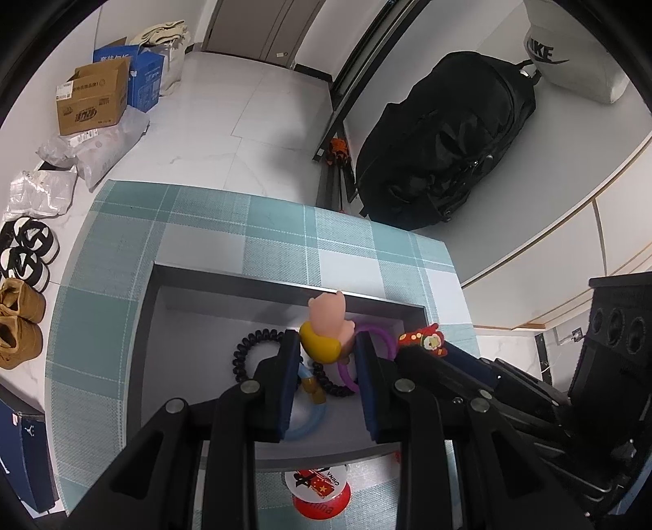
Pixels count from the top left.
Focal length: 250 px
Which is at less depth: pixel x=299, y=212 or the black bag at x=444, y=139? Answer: pixel x=299, y=212
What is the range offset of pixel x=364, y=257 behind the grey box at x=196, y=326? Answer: 106 mm
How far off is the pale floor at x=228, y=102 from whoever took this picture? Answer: 1016 mm
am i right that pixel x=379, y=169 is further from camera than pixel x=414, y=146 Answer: yes
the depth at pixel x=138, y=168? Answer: 633 mm
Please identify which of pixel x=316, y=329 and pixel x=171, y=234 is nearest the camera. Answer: pixel x=316, y=329
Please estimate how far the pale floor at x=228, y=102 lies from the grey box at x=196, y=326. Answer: 1356 mm
